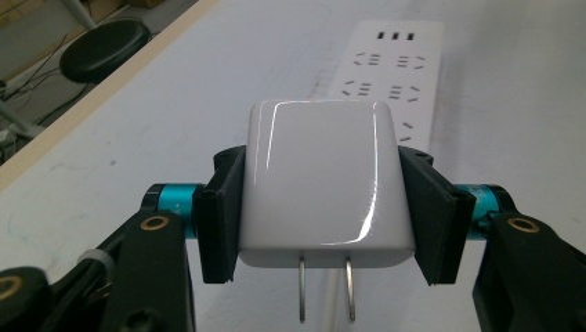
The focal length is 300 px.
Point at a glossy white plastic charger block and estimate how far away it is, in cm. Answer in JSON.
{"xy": [326, 210], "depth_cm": 8.9}
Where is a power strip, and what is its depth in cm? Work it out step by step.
Position in the image: (387, 72)
Edges: (336, 73), (436, 87)
Apparent size = sqrt((436 - 336)^2 + (87 - 73)^2) = 101 px
Actual size ≈ 8.4 cm
Depth = focal length * actual size / apparent size = 300 * 8.4 / 101 = 25.0 cm
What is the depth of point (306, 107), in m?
0.111
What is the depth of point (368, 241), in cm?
8.6
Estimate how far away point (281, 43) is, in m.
0.373
